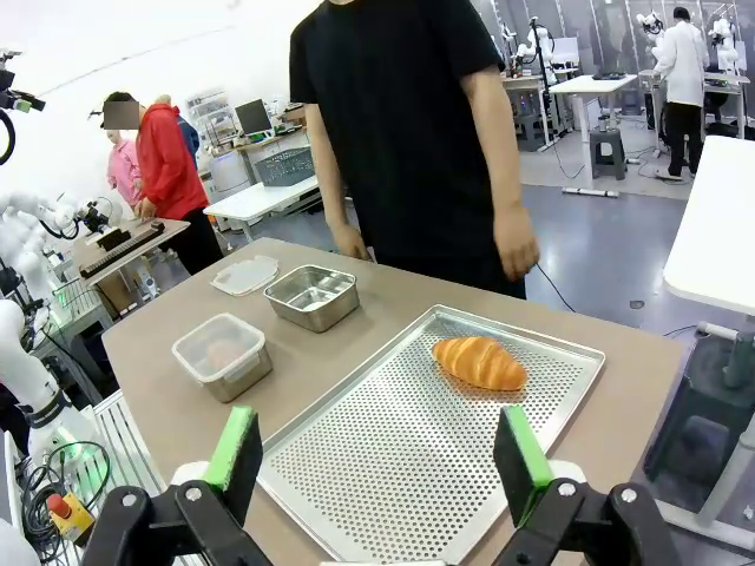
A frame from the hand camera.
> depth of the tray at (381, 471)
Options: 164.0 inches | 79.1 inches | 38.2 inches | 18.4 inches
18.4 inches
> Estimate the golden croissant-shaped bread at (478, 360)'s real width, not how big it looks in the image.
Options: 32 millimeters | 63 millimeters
63 millimeters
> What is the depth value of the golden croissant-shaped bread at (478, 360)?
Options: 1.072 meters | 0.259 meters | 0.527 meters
0.527 meters
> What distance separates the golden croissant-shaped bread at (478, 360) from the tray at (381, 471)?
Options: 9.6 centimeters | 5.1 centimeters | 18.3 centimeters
18.3 centimeters
